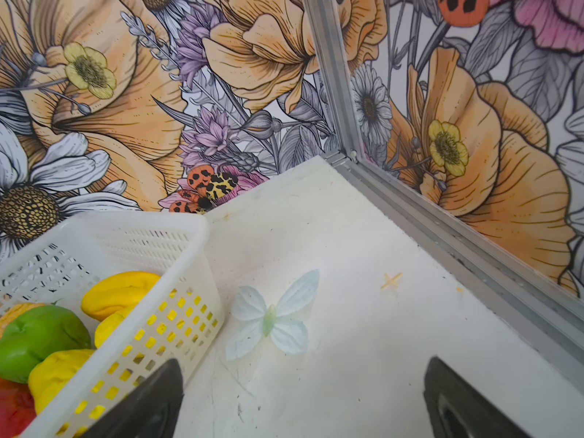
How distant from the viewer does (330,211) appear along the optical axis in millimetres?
333

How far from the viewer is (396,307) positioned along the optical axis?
200 millimetres

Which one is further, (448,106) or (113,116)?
(113,116)

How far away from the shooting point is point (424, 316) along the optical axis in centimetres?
18.6

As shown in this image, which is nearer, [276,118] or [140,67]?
[140,67]

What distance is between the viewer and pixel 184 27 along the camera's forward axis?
37.8 centimetres

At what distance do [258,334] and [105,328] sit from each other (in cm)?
14.9

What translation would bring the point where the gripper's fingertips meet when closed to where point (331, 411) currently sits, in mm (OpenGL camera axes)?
(25, -70, -71)

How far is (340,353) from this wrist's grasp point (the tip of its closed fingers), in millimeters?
114

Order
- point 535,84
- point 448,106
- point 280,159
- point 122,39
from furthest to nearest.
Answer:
point 280,159 → point 122,39 → point 448,106 → point 535,84

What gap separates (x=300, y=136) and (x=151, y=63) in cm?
25.8

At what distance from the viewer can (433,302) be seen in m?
0.19

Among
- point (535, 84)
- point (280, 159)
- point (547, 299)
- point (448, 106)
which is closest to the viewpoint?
point (535, 84)

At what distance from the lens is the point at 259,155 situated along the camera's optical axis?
0.49 m

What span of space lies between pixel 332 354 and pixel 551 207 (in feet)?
0.69

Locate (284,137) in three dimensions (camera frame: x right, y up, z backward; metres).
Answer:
(-0.014, 0.146, -0.487)

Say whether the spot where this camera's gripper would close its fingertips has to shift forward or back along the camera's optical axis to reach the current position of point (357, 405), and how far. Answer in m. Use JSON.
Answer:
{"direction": "forward", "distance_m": 0.068}

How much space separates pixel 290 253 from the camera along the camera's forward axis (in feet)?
0.99

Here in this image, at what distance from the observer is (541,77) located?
0.543ft

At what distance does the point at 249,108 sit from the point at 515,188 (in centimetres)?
39.4

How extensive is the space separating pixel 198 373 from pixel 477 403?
0.23 metres

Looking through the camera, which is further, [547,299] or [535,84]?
[547,299]

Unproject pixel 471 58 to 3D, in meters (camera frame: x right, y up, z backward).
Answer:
(0.152, 0.127, -0.208)

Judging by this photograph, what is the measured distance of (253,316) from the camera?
0.25 m

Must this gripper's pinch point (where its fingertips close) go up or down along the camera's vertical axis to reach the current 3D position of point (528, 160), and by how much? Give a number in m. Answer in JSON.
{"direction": "up", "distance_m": 0.100}

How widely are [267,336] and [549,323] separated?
22.0 cm

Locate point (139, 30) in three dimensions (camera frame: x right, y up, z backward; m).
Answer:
(-0.212, 0.247, -0.368)
